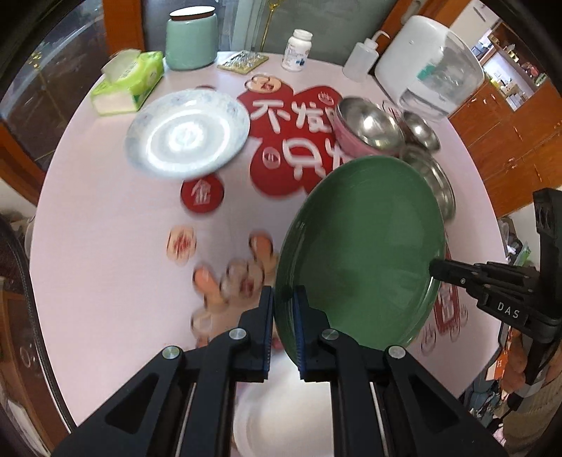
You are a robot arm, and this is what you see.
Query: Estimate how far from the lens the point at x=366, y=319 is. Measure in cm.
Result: around 15.5 centimeters
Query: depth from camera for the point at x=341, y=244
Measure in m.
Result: around 0.146 meters
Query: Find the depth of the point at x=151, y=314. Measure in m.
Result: around 0.197 meters
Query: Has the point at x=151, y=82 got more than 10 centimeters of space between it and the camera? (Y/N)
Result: Y
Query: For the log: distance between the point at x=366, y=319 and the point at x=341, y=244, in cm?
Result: around 6.7 centimeters
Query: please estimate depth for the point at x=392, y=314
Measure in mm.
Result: around 163 millimeters
